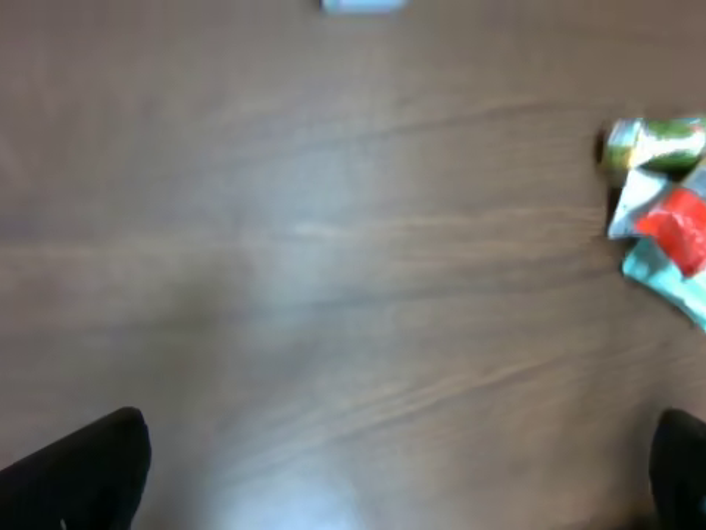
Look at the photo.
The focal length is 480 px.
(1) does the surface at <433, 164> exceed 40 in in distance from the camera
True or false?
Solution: False
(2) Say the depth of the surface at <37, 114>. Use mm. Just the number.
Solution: 411
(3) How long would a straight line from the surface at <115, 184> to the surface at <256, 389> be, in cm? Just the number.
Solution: 21.4
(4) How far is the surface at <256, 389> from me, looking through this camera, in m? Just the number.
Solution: 0.439
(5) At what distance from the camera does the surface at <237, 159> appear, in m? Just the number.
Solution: 0.442
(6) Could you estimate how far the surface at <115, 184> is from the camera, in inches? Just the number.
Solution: 16.6
